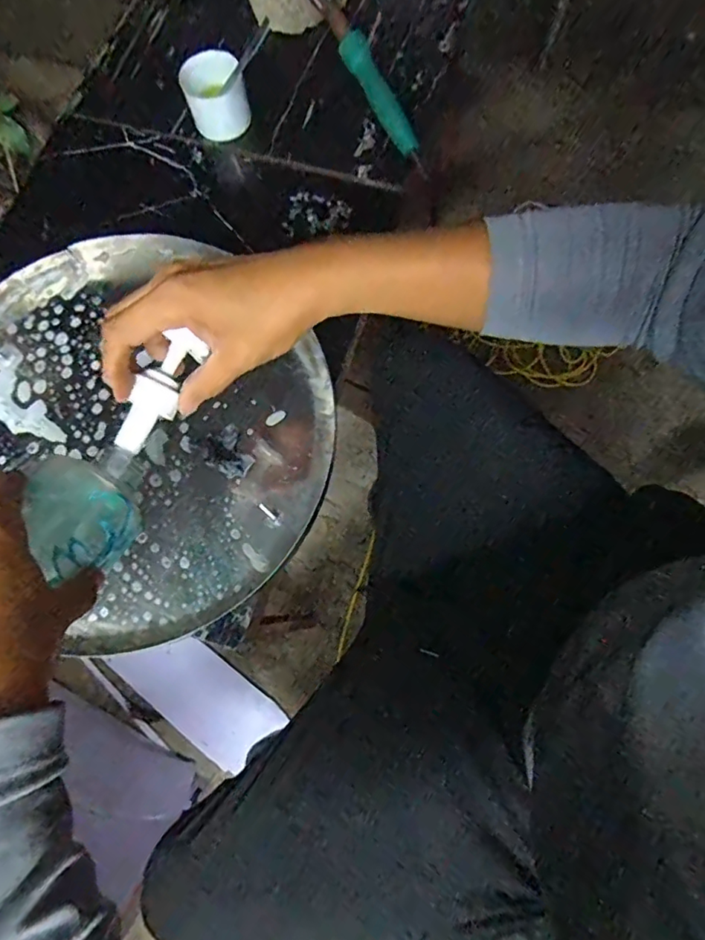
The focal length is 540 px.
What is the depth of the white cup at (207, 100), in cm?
57.1
